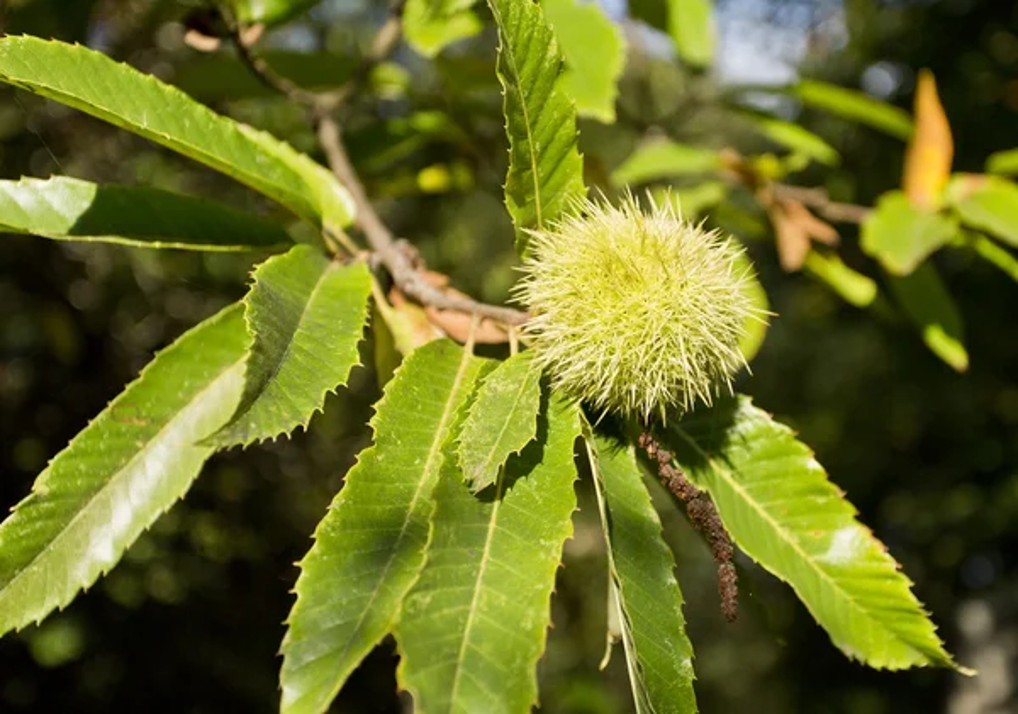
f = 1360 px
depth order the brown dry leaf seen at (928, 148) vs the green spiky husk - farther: brown dry leaf
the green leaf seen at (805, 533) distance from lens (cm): 36
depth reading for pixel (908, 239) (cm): 50
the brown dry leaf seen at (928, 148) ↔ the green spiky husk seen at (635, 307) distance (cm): 25
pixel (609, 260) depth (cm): 33
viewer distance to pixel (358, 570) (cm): 30
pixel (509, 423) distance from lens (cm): 31
